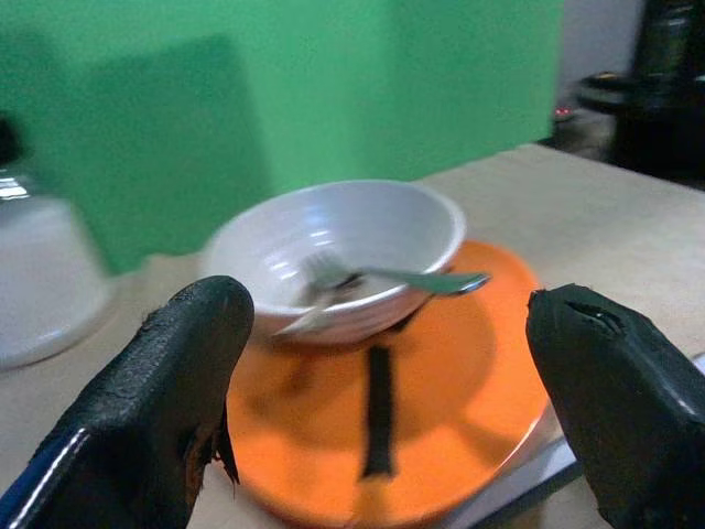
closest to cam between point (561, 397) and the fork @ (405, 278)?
point (561, 397)

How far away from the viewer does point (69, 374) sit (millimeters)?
306

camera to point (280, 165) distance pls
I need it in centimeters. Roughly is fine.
42

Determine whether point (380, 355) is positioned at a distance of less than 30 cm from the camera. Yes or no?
Yes.

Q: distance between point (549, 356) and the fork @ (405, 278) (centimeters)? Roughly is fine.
13

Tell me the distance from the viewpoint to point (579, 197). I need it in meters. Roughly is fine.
0.44

